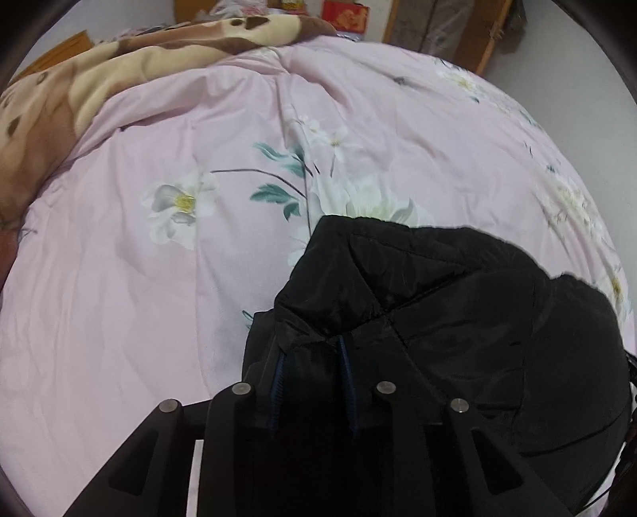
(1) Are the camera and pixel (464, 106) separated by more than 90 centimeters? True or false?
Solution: false
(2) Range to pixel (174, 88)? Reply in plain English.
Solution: The camera is 26 centimeters from pixel (174, 88).
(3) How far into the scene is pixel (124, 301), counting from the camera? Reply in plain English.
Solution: It's about 17 centimeters away.
